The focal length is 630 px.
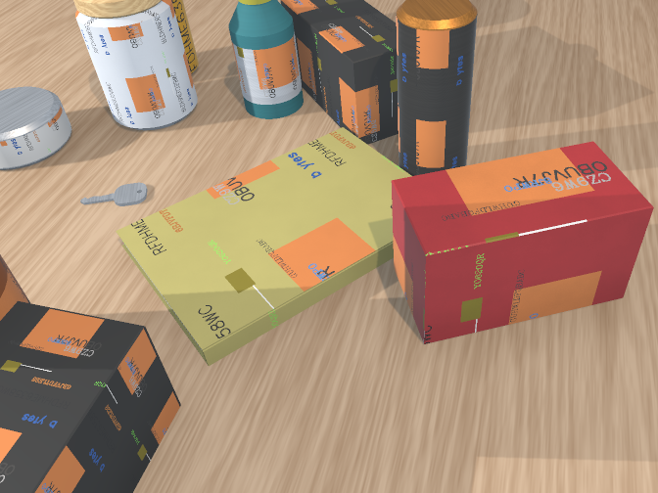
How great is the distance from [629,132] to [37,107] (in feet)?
1.643

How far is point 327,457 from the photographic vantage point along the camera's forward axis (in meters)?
0.333

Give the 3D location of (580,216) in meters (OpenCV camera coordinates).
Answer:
(0.137, -0.016, 0.337)

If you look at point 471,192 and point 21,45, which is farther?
point 21,45

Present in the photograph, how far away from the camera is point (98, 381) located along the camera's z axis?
0.294 meters

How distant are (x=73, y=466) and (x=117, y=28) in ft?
1.169

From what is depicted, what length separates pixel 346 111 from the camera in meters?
0.530

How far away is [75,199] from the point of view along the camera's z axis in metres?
0.516

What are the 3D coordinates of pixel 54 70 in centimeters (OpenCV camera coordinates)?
(-28.6, -18.3, 68.2)

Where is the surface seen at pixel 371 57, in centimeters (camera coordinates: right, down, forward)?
(3.3, -14.5, 48.5)

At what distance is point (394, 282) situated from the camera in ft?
1.375

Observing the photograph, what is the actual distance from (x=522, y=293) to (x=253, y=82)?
1.023 ft

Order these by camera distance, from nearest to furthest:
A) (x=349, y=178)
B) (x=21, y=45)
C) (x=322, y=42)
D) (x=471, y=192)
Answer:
(x=471, y=192) < (x=349, y=178) < (x=322, y=42) < (x=21, y=45)

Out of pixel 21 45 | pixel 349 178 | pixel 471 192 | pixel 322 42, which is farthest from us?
pixel 21 45

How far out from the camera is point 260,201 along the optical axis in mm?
470

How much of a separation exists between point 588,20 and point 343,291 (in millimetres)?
463

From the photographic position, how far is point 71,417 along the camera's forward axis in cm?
28.2

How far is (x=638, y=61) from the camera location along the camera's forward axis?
0.600 metres

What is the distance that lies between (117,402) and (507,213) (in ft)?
0.726

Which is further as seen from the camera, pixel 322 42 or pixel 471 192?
pixel 322 42

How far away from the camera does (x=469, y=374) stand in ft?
1.186

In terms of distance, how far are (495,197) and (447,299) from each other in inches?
2.54
